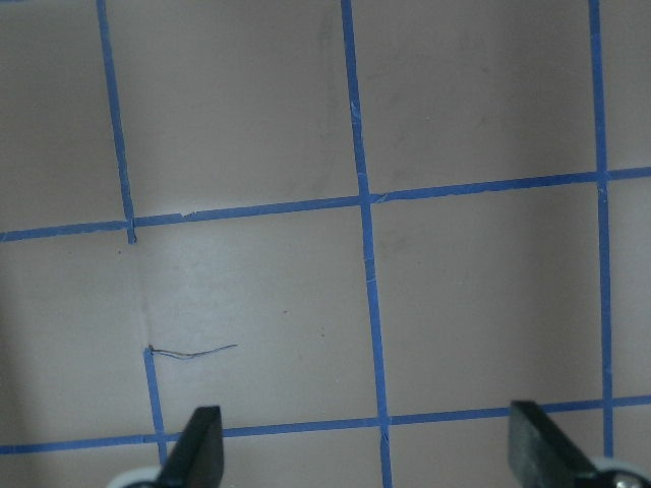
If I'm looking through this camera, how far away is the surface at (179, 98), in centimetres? Somewhere near 47.6 centimetres.
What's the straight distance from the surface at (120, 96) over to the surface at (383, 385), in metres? They're about 0.405 metres apart.
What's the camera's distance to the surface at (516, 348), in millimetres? About 496 millimetres.
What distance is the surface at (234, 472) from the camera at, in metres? Roughly 0.523 metres.
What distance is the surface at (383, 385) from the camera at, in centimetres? The depth is 50.5 centimetres.
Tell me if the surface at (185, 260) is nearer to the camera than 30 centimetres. No.
